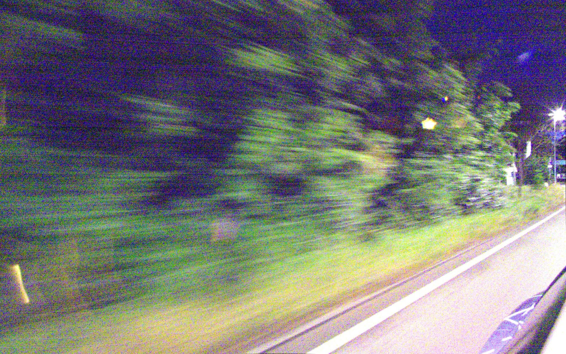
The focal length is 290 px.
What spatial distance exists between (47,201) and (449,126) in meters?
11.7

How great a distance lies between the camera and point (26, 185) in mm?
3339

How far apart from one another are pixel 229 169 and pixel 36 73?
329 cm

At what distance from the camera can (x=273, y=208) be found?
493cm

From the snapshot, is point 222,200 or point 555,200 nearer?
point 222,200

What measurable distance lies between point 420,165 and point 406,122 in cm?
133

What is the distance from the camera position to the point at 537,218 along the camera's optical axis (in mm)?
10496

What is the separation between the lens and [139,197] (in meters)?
4.57

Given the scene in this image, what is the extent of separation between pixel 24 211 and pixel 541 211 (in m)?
14.8

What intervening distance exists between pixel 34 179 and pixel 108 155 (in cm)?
85

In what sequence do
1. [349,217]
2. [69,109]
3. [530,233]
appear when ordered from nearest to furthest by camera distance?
[69,109] < [349,217] < [530,233]

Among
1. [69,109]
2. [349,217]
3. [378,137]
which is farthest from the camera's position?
[378,137]

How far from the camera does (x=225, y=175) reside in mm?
4983

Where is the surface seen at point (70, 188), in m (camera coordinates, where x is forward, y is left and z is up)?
(3.66, 2.61, -0.18)

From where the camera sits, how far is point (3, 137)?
12.0 feet

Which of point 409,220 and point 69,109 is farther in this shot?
point 409,220

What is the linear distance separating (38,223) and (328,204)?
159 inches

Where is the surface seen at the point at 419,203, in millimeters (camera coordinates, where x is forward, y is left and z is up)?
(7711, -3699, -744)

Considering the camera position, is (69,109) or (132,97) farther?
(132,97)

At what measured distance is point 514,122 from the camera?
5192cm

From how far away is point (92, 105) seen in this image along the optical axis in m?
4.55

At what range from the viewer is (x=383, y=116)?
351 inches

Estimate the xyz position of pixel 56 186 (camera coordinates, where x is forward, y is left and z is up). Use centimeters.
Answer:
(349, 266, -15)
